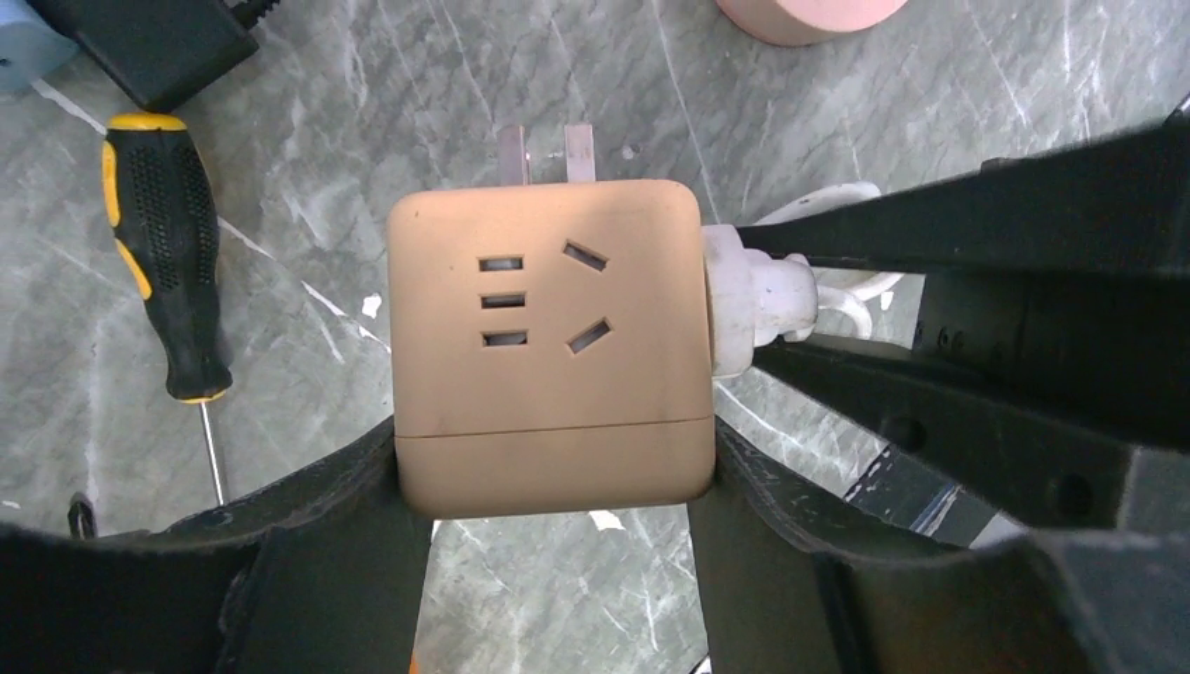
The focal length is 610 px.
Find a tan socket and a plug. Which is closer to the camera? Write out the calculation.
Tan socket: pixel (552, 340), depth ≈ 10.1 cm
Plug: pixel (163, 45), depth ≈ 15.2 cm
Comparison: 10.1 < 15.2
Answer: tan socket
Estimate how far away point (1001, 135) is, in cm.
30.4
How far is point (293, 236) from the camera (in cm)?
19.9
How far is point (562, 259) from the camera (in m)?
0.102
